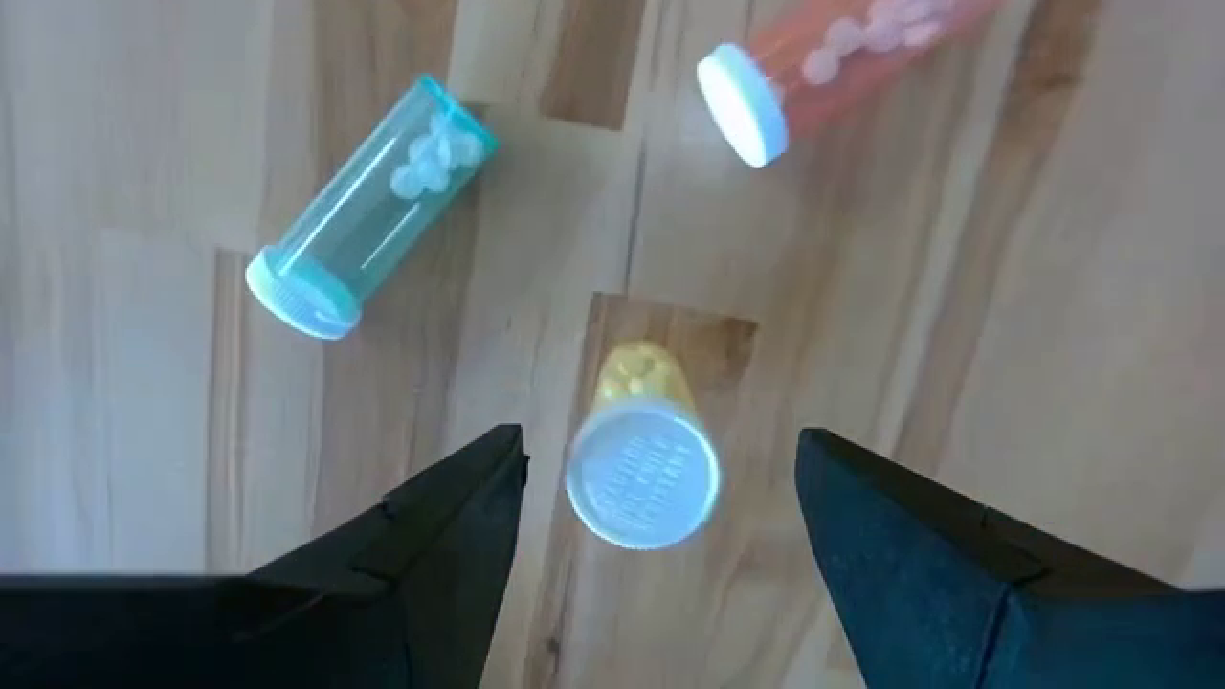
- position of the orange-pink medicine bottle wrt camera, x right, y down, z forward, units cm?
= (3.8, -6.1, 14.2)
